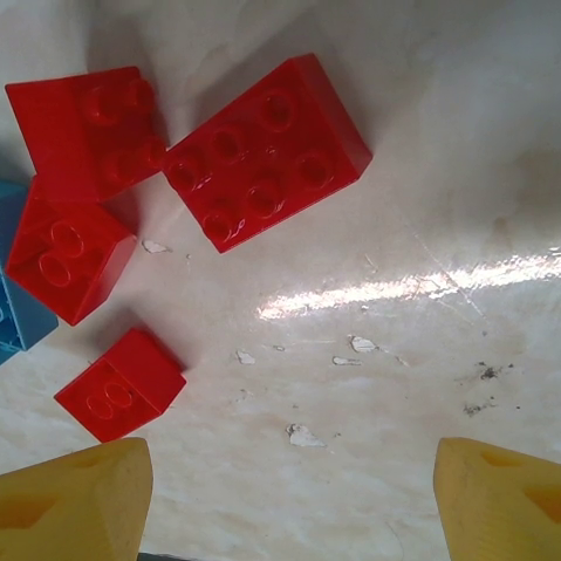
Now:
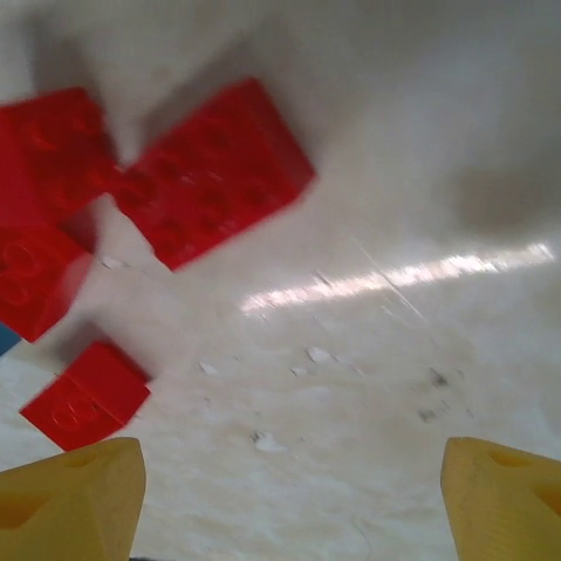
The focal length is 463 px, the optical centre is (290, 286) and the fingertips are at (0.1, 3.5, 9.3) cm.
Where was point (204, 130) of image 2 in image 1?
[264, 103]
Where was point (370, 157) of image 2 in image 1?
[431, 137]
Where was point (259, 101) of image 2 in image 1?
[319, 76]
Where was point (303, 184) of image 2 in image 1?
[362, 164]
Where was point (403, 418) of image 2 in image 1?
[447, 413]
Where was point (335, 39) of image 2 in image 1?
[401, 13]
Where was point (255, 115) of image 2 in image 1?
[318, 90]
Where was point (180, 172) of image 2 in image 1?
[237, 148]
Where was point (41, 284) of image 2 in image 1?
[85, 265]
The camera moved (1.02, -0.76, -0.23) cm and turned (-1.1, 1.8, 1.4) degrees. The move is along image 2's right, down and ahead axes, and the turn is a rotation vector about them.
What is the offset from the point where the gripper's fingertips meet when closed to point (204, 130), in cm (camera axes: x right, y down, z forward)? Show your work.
In image 1: (264, 103)
Lens distortion: small
With the camera's turn undone = (264, 103) rotated by (1.1, -1.8, -1.4) degrees = (244, 93)
Shift in x = 244 - 204 = 40 px
Pixels from centre = 244 - 290 = -46 px
Depth = (focal length * move right - pixels from centre * move ahead) / shift = (463 * 1.02 - (-46) * (-0.23)) / 40 = (472.26 - 10.58) / 40 = 461.68 / 40 = 11.5 cm
Right of the camera = (x - centre x) * depth / focal length = (204 - 290) * 11.5 / 463 = -2.1 cm
Down from the camera = (y - centre y) * depth / focal length = (130 - 286) * 11.5 / 463 = -3.9 cm
Offset = (right, down, depth) - fingertips = (-2.1, -3.9, 11.5) - (0.1, 3.5, 9.3) = (-2.2, -7.4, 2.2) cm
Between the fingers? no
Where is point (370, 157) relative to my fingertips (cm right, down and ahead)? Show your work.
In image 1: (431, 137)
Lens distortion: small
With the camera's turn undone = (431, 137) rotated by (1.1, -1.8, -1.4) degrees = (412, 125)
Shift in x = 412 - 370 = 42 px
Pixels from centre = 412 - 290 = 122 px
Depth = (focal length * move right - pixels from centre * move ahead) / shift = (463 * 1.02 - 122 * (-0.23)) / 42 = (472.26 - (-28.06)) / 42 = 500.32 / 42 = 11.9 cm
Right of the camera = (x - centre x) * depth / focal length = (370 - 290) * 11.9 / 463 = 2.1 cm
Down from the camera = (y - centre y) * depth / focal length = (157 - 286) * 11.9 / 463 = -3.3 cm
Offset = (right, down, depth) - fingertips = (2.1, -3.3, 11.9) - (0.1, 3.5, 9.3) = (2.0, -6.8, 2.6) cm
Between the fingers? no
